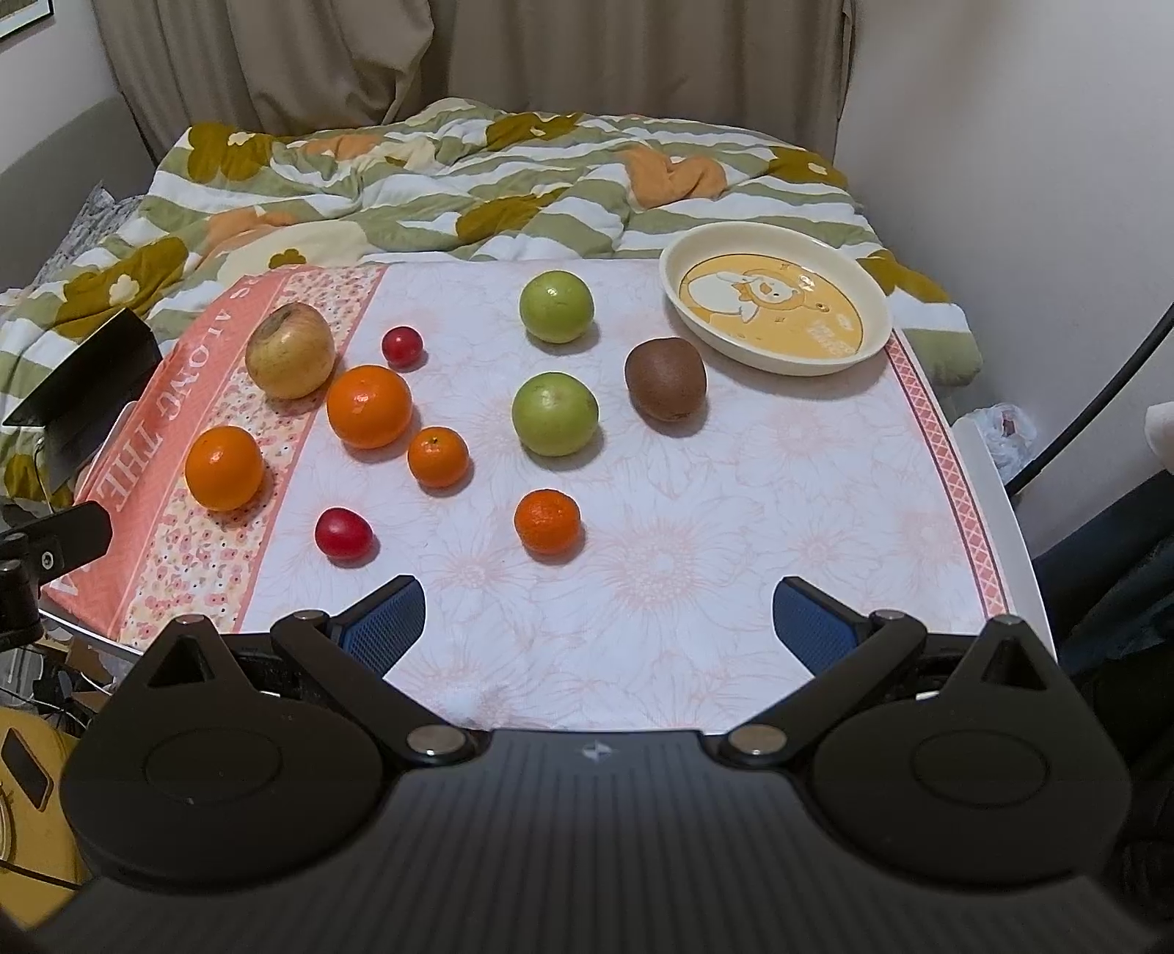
distance the kiwi at 662,369 to the small red tomato at 344,534 - 0.22 meters
gripper opening for the kiwi at 662,369 - 0.05 meters
deeper of the bowl at 768,296 and the kiwi at 662,369 - the bowl
